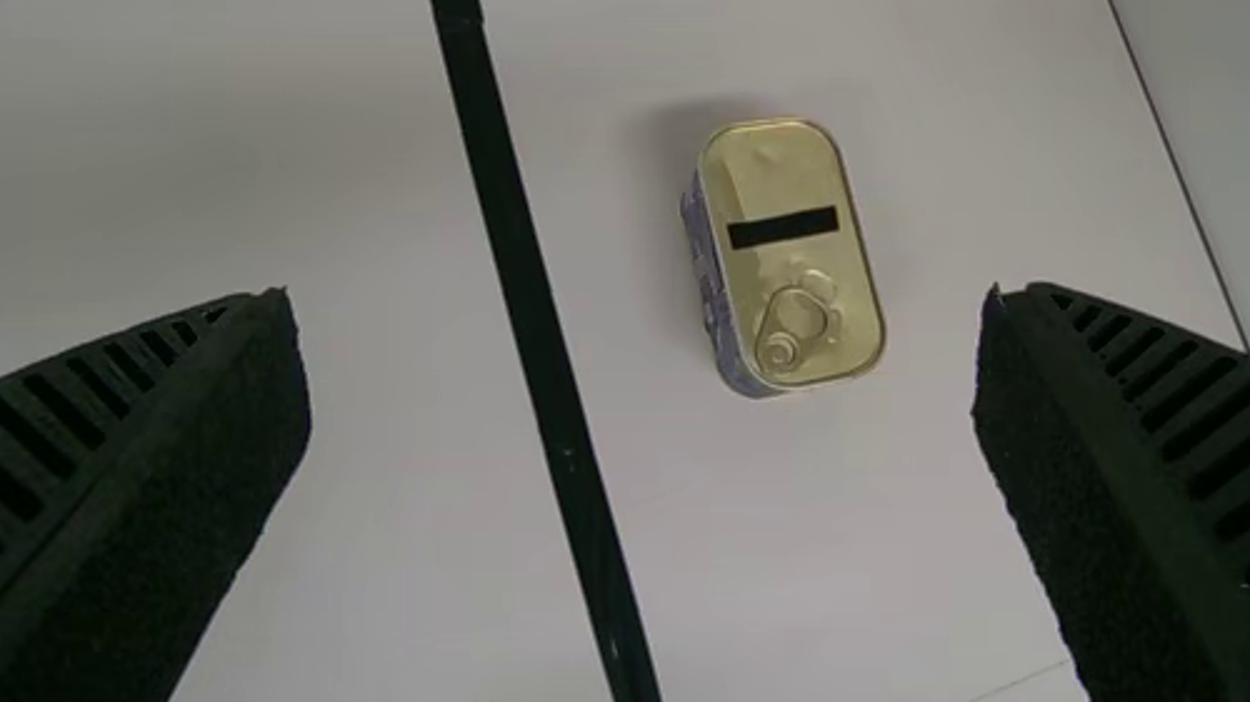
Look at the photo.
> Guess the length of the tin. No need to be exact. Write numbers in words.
Four inches
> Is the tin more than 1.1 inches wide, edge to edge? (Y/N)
Y
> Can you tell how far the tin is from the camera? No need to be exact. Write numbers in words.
Fourteen inches
